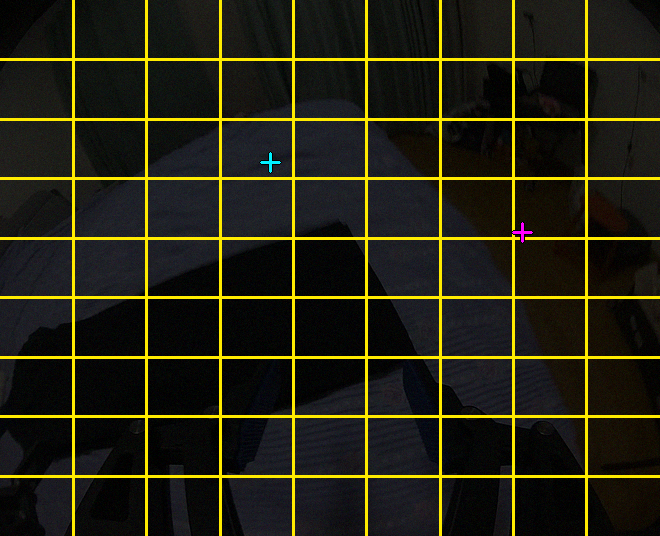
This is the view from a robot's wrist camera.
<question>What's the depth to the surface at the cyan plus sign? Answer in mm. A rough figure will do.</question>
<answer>540 mm</answer>
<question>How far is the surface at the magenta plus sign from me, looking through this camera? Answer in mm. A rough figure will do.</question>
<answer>987 mm</answer>
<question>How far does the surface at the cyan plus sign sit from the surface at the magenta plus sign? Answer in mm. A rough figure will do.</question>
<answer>1082 mm</answer>
